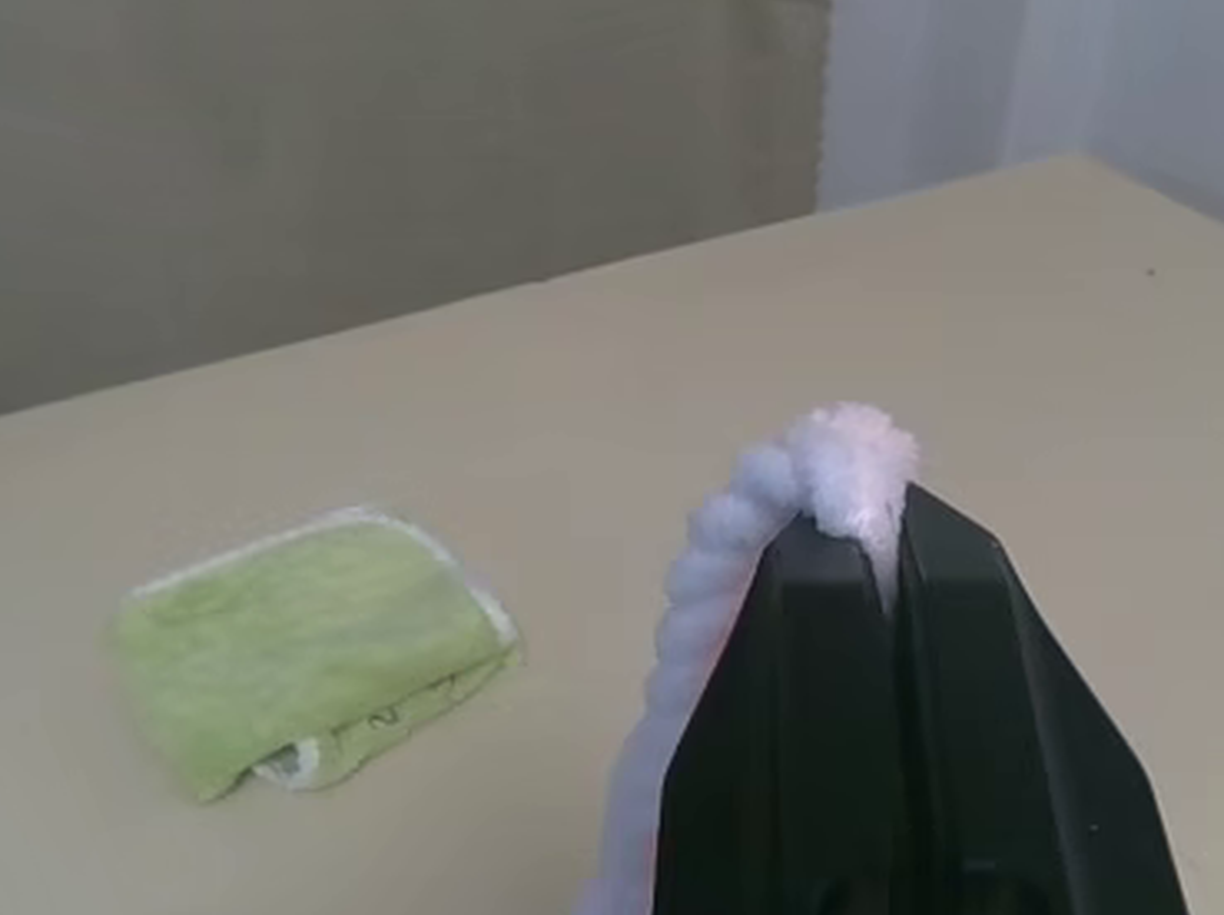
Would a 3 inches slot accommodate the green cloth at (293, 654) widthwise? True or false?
False.
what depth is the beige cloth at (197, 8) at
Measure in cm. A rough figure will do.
~122 centimeters.
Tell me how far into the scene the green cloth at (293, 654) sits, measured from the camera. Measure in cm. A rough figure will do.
~61 centimeters.
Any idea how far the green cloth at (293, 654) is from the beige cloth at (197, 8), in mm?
~853 millimeters.
